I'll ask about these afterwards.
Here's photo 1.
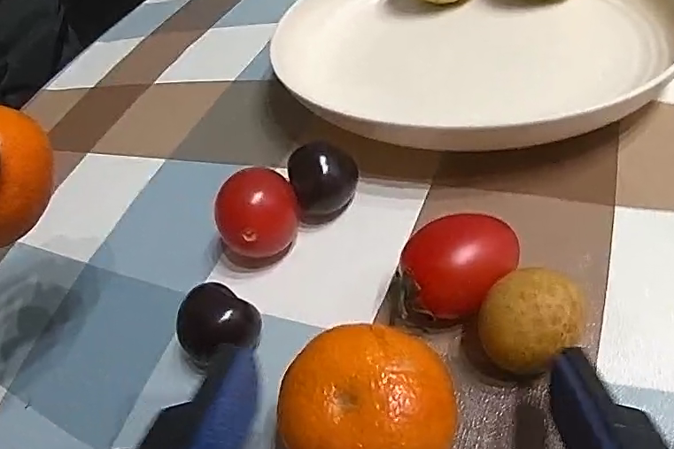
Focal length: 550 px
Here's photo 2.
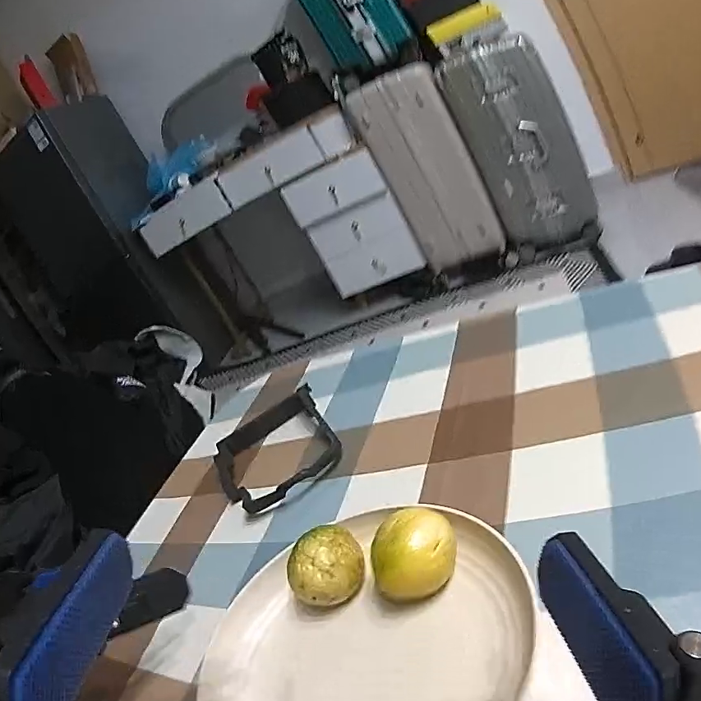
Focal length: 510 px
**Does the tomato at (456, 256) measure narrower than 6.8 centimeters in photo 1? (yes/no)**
yes

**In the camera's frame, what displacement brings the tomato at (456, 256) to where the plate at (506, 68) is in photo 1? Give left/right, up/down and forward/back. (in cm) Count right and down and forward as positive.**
(3.2, -7.8, 9.2)

